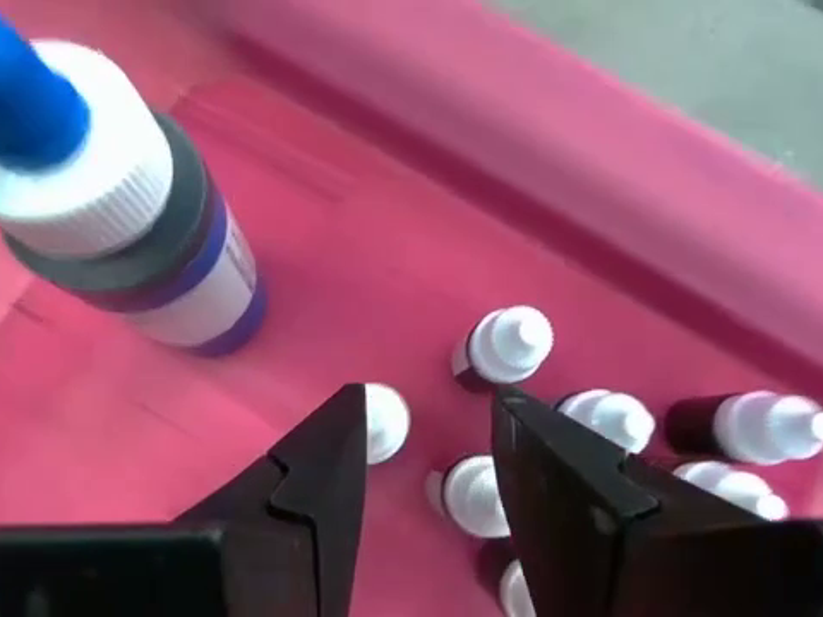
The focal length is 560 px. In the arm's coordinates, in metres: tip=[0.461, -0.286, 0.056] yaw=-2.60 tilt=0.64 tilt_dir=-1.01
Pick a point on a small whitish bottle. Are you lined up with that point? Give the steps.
Small whitish bottle: at (384, 422)
Where the gripper would land if lowered vertically: (420, 425)
Gap right in the picture ~ -0.010 m
Gap up in the picture ~ -0.002 m
Picture right, in the arm's axes = (cos(yaw), sin(yaw)) = (cos(-2.60), sin(-2.60)) = (-0.857, -0.516)
Picture up, in the arm's axes = (-sin(yaw), cos(yaw)) = (0.516, -0.857)
Move = gap right * picture right + gap up * picture up = -0.010 * (-0.857, -0.516) + (-0.002) * (0.516, -0.857) = (0.008, 0.007) m
Goal = tip + move = (0.461, -0.286) + (0.008, 0.007) = (0.469, -0.279) m
Distance to move = sqrt(0.008**2 + 0.007**2) = 0.011 m
Lined up (within 0.02 m)? 0.011 < 0.02, so yes
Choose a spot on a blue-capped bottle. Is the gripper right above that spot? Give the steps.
Blue-capped bottle: at (98, 185)
Where the gripper would land if lowered vertically: (420, 425)
Gap right in the picture ~ -0.047 m
Gap up in the picture ~ 0.024 m
Picture right, in the arm's axes = (cos(yaw), sin(yaw)) = (cos(-2.60), sin(-2.60)) = (-0.857, -0.516)
Picture up, in the arm's axes = (-sin(yaw), cos(yaw)) = (0.516, -0.857)
Move = gap right * picture right + gap up * picture up = -0.047 * (-0.857, -0.516) + 0.024 * (0.516, -0.857) = (0.053, 0.004) m
Goal = tip + move = (0.461, -0.286) + (0.053, 0.004) = (0.514, -0.282) m
Distance to move = sqrt(0.053**2 + 0.004**2) = 0.053 m
Lined up (within 0.02 m)? 0.053 >= 0.02, so no
